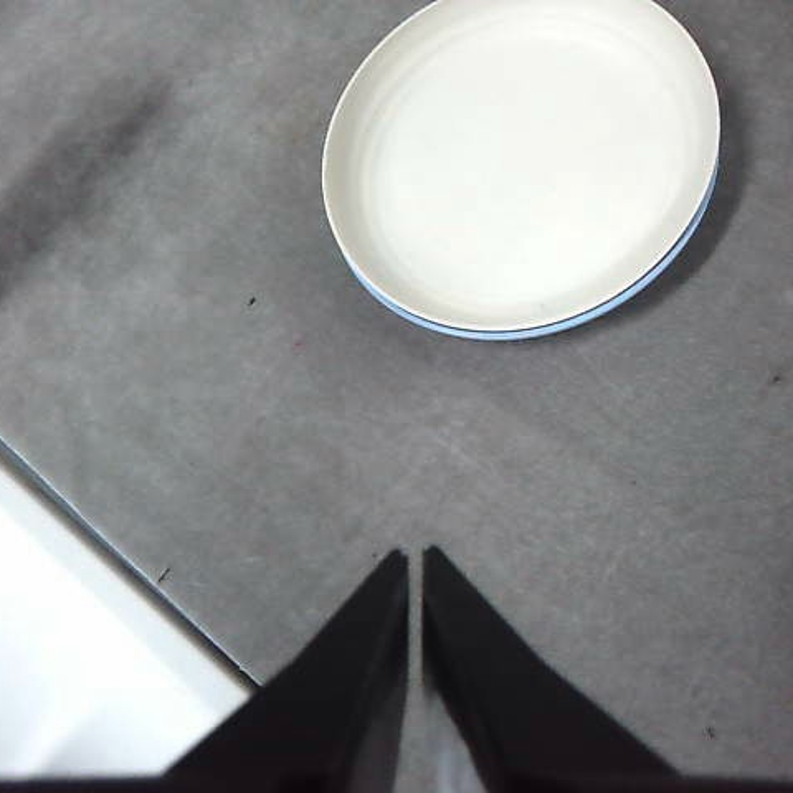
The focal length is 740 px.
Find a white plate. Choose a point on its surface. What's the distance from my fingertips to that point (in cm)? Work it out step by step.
Where the fingertips would meet: at (417, 573), depth ~ 12.3 cm
White plate: at (521, 147), depth ~ 40.7 cm
Forward = object depth - fingertip depth = 40.7 - 12.3 = 28.4 cm
Right of the fingertips ~ 5.9 cm
Down from the fingertips ~ -16.4 cm
Total distance = sqrt(forward**2 + right**2 + down**2) = sqrt(28.4**2 + 5.9**2 + (-16.4)**2) = 33.3 cm
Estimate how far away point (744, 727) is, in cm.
29.8
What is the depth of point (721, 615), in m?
0.31
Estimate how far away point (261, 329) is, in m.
0.42
